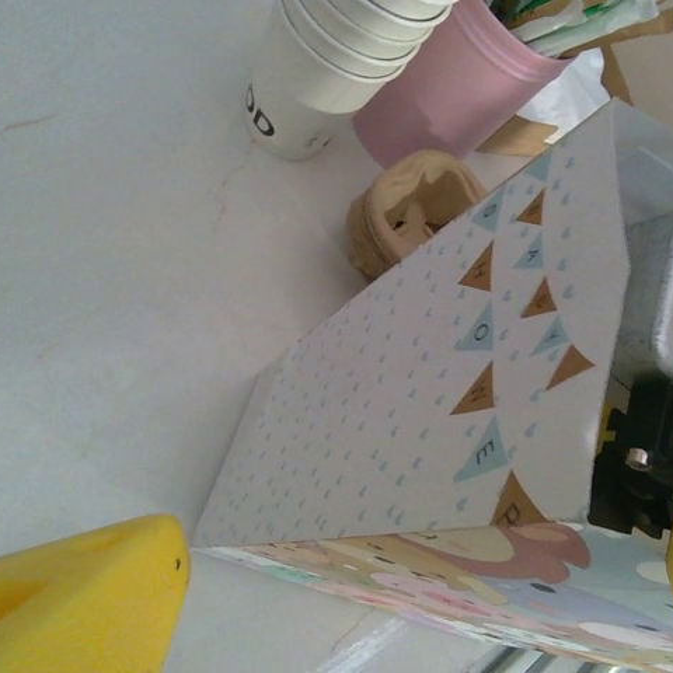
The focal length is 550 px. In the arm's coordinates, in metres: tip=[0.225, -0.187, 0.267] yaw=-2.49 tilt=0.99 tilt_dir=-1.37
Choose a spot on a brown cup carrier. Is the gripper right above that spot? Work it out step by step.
Brown cup carrier: pixel (425, 189)
Going straight down, the gripper lands at: (167, 561)
Error right in the picture ≈ 0.127 m
Error up in the picture ≈ 0.252 m
Picture right, in the arm's axes = (cos(yaw), sin(yaw)) = (cos(-2.49), sin(-2.49)) = (-0.795, -0.606)
Picture up, in the arm's axes = (-sin(yaw), cos(yaw)) = (0.606, -0.795)
Move = error right × picture right + error up × picture up = 0.127 × (-0.795, -0.606) + 0.252 × (0.606, -0.795) = (0.052, -0.277) m
Target = tip + move = (0.225, -0.187) + (0.052, -0.277) = (0.277, -0.464) m
Distance to move = √(0.052² + (-0.277)²) = 0.282 m
Lined up (within 0.02 m)? 0.282 ≥ 0.02, so no
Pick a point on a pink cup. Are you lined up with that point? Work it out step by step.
Pink cup: pixel (471, 76)
Going straight down, the gripper lands at: (167, 561)
Error right in the picture ≈ 0.121 m
Error up in the picture ≈ 0.299 m
Picture right, in the arm's axes = (cos(yaw), sin(yaw)) = (cos(-2.49), sin(-2.49)) = (-0.795, -0.606)
Picture up, in the arm's axes = (-sin(yaw), cos(yaw)) = (0.606, -0.795)
Move = error right × picture right + error up × picture up = 0.121 × (-0.795, -0.606) + 0.299 × (0.606, -0.795) = (0.085, -0.311) m
Target = tip + move = (0.225, -0.187) + (0.085, -0.311) = (0.310, -0.498) m
Distance to move = √(0.085² + (-0.311)²) = 0.322 m
Lined up (within 0.02 m)? 0.322 ≥ 0.02, so no
